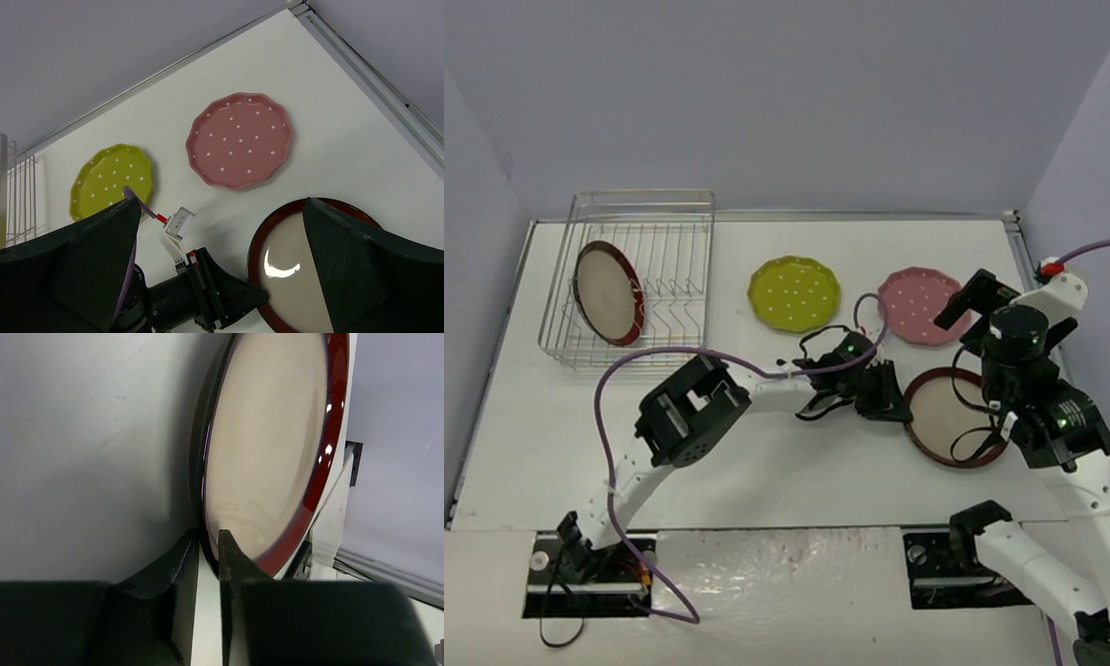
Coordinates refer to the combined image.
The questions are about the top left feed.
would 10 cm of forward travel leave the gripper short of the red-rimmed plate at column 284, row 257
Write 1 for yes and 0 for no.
0
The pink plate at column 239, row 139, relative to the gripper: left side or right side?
The side of the gripper that the pink plate at column 239, row 139 is on is the right.
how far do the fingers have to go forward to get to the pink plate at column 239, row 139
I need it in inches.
Ignoring sideways offset, the pink plate at column 239, row 139 is ahead of the fingertips along the approach axis by 11.2 in.
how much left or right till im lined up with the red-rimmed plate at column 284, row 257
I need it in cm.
The lateral move that lines the hand up with the red-rimmed plate at column 284, row 257 is 9.6 cm right.
